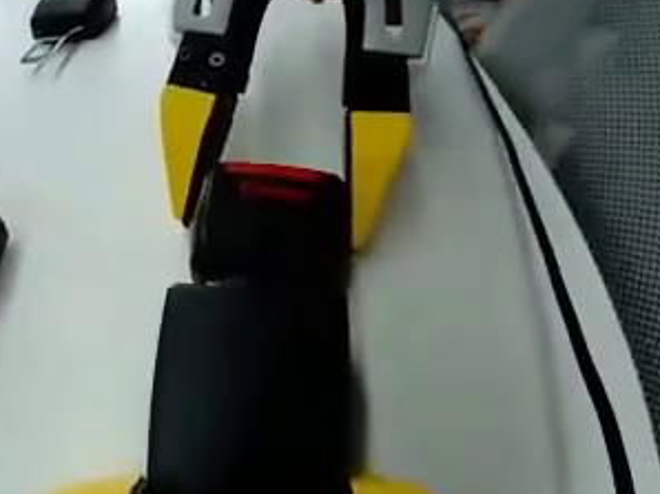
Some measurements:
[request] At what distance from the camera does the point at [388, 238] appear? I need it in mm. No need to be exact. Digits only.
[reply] 175
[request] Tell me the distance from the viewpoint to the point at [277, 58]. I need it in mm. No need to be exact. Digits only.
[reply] 239
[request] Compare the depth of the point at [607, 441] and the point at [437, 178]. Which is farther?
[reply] point at [437, 178]
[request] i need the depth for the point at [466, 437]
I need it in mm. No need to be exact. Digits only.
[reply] 135
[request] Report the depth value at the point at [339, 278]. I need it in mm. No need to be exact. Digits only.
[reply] 149
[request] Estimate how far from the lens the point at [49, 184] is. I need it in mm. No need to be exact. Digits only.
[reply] 170
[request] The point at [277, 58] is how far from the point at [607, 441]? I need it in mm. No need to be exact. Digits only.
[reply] 236
